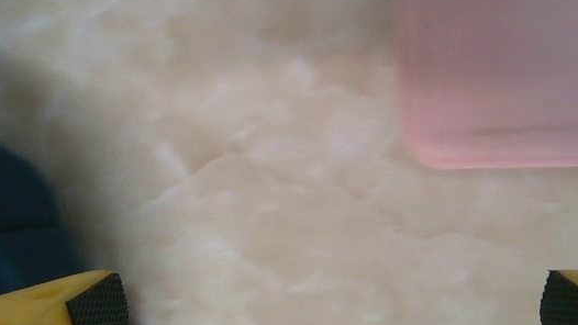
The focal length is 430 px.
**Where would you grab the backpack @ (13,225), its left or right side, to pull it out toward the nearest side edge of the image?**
left

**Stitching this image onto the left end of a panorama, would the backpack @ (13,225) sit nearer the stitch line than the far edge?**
no

